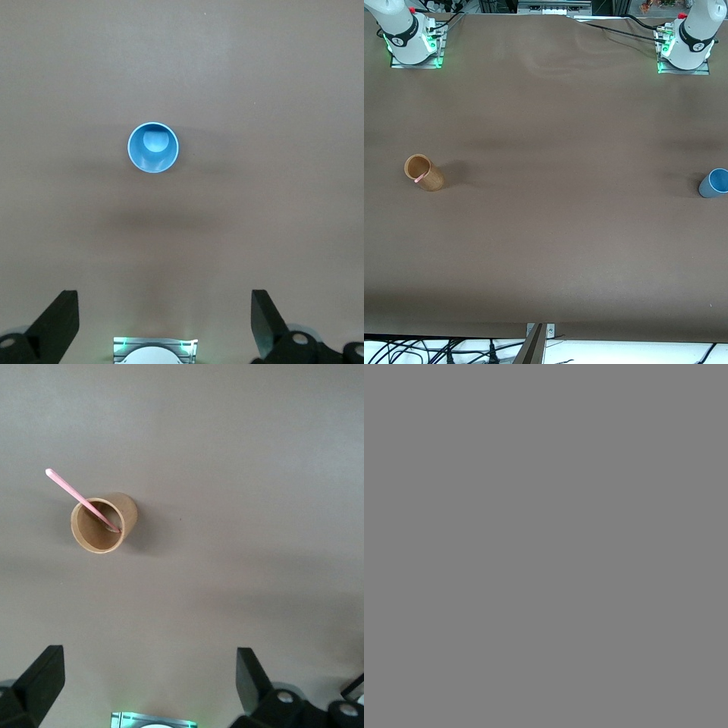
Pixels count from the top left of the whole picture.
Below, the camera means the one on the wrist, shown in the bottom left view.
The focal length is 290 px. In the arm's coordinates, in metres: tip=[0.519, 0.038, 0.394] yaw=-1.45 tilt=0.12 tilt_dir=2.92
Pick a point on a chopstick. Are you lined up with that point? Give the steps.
Chopstick: at (81, 500)
Going straight down, the gripper lands at: (172, 531)
Gap right in the picture ~ -0.119 m
Gap up in the picture ~ 0.069 m
Picture right, in the arm's axes = (cos(yaw), sin(yaw)) = (cos(-1.45), sin(-1.45)) = (0.121, -0.993)
Picture up, in the arm's axes = (-sin(yaw), cos(yaw)) = (0.993, 0.121)
Move = gap right * picture right + gap up * picture up = -0.119 * (0.121, -0.993) + 0.069 * (0.993, 0.121) = (0.054, 0.127) m
Goal = tip + move = (0.519, 0.038) + (0.054, 0.127) = (0.573, 0.165) m
Distance to move = sqrt(0.054**2 + 0.127**2) = 0.138 m
Lined up (within 0.02 m)? 0.138 >= 0.02, so no
